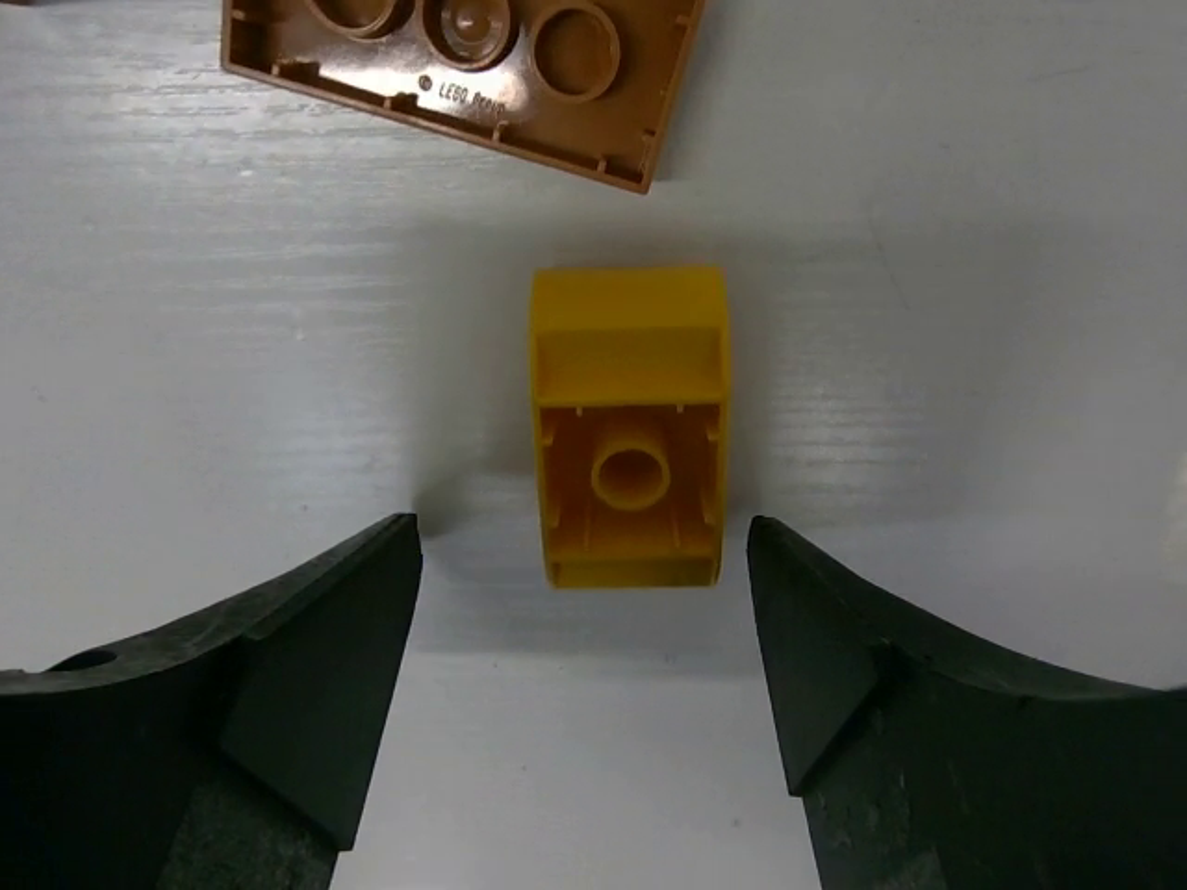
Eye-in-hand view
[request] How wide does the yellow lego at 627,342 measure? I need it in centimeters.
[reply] Somewhere near 3.1 cm.
